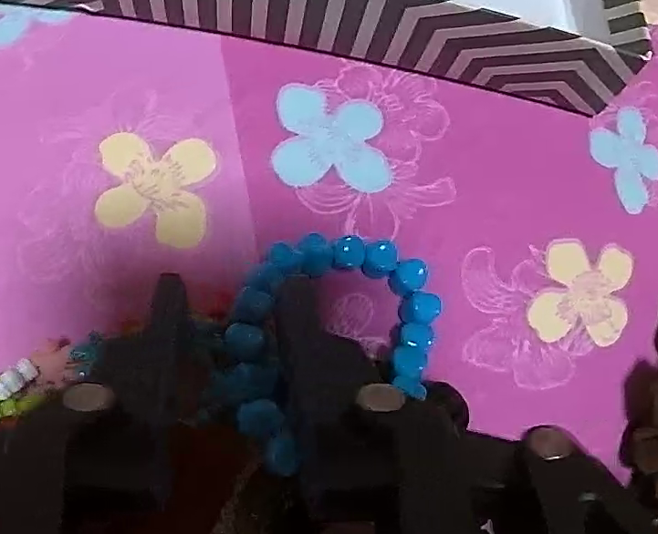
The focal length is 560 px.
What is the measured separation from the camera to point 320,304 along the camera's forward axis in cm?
15.0

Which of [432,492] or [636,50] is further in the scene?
[636,50]

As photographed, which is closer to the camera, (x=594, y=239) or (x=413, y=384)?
(x=413, y=384)

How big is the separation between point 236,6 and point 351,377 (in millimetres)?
117

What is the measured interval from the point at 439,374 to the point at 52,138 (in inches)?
5.12

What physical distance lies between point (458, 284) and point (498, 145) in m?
0.051

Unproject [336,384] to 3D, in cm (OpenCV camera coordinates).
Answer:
(0.2, 1.9, 9.2)

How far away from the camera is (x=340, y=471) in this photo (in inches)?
3.00

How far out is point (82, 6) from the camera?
0.159 m

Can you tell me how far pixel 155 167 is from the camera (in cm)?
15.3

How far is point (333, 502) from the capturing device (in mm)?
74

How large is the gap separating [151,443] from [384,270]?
8.6 centimetres

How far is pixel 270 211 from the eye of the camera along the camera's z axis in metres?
0.155

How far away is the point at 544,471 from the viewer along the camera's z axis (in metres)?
0.074

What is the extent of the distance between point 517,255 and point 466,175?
0.097 feet

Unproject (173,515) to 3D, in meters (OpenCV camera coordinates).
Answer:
(-0.035, 0.063, 0.127)

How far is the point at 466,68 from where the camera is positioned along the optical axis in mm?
171

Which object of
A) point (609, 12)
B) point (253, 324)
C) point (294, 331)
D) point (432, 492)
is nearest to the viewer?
point (432, 492)

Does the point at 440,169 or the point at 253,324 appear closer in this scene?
the point at 253,324

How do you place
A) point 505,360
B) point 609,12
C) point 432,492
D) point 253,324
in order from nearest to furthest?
point 432,492, point 253,324, point 505,360, point 609,12

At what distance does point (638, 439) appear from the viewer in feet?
0.481

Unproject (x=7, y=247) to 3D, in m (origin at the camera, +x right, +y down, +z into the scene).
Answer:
(-0.088, -0.003, 0.138)

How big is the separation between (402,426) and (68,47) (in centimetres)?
15.5
